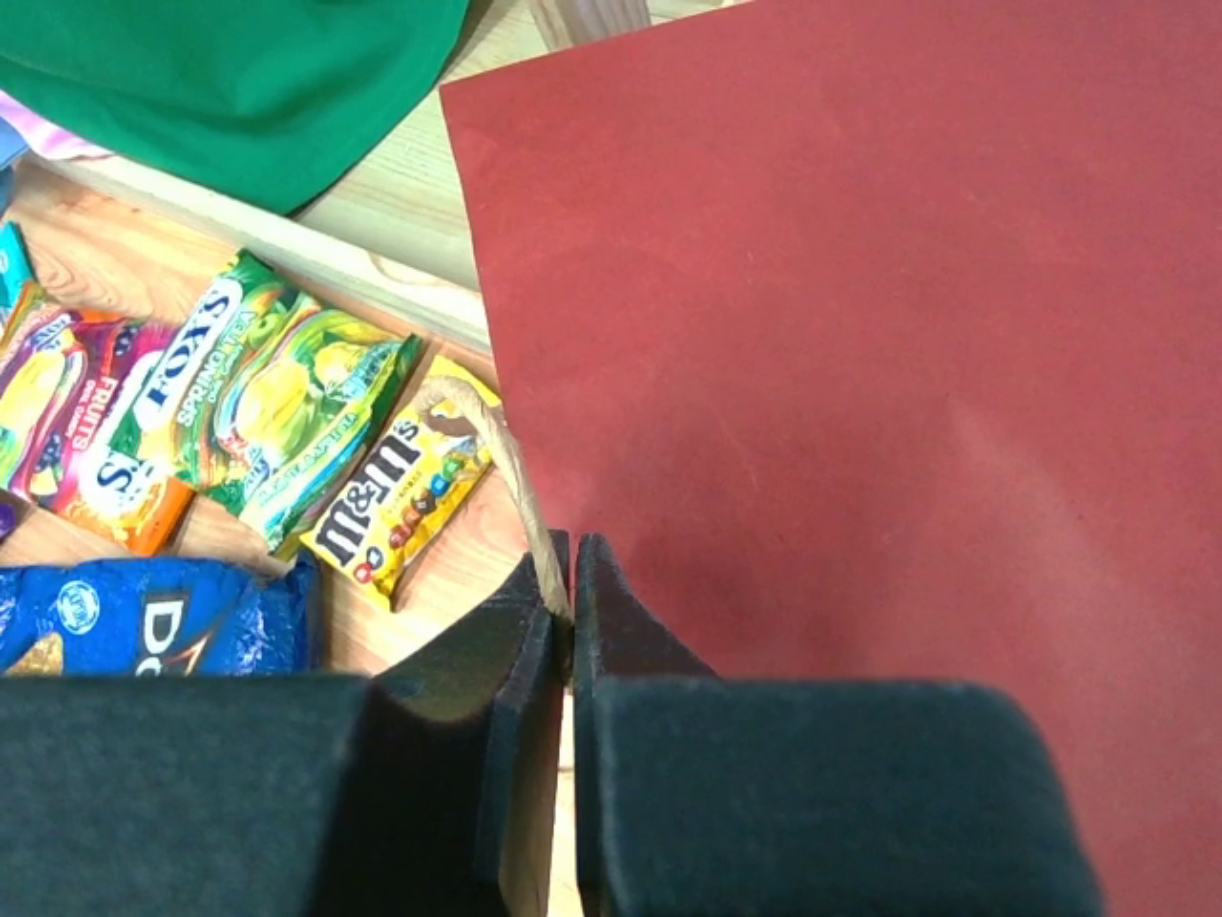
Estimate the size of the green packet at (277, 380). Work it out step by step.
True size ≈ 12.4 cm
Edges: (204, 495), (326, 305)
Apparent size = √((326 - 204)² + (495 - 305)²) = 226 px
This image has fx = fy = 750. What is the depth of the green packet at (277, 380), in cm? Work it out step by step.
Depth = focal length × true size / apparent size = 750 × 12.4 / 226 = 41.2 cm
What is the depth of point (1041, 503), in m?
0.171
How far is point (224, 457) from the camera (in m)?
0.398
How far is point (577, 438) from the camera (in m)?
0.186
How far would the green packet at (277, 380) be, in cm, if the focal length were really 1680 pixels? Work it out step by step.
Depth = focal length × true size / apparent size = 1680 × 12.4 / 226 = 92.2 cm
